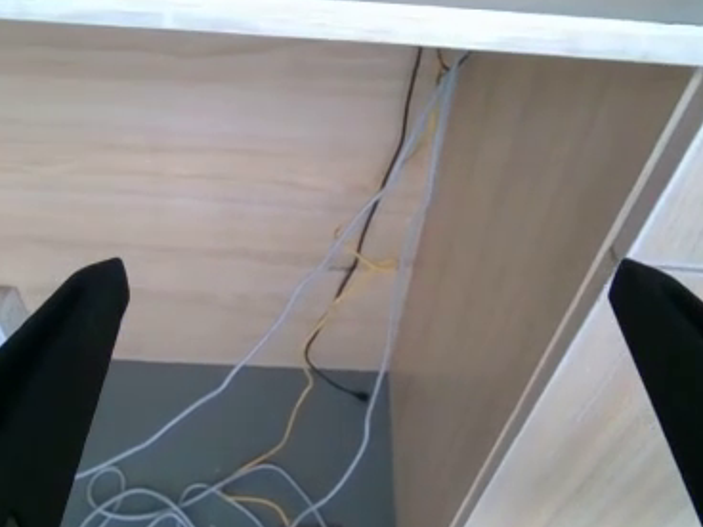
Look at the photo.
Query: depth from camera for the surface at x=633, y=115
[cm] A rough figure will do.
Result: Approx. 39 cm.
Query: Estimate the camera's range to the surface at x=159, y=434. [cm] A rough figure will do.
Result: Approx. 119 cm.
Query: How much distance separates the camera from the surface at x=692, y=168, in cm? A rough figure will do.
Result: Approx. 33 cm.
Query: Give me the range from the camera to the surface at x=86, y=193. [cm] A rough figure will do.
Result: Approx. 100 cm.
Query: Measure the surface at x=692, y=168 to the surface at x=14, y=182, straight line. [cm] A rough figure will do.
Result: Approx. 96 cm.
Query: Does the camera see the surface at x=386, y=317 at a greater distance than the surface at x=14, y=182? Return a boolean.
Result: True
